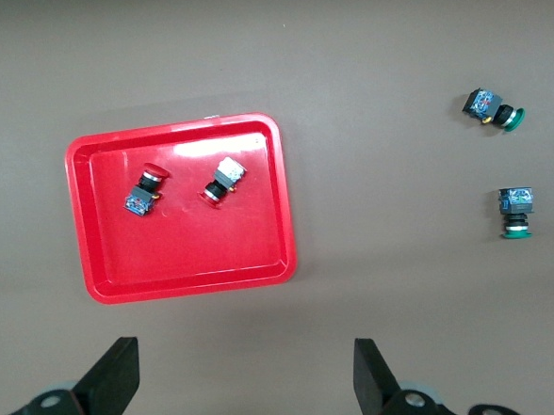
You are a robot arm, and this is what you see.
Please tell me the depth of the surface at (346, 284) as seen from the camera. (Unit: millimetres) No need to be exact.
588
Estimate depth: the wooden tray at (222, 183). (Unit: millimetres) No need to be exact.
not in frame
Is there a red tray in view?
yes
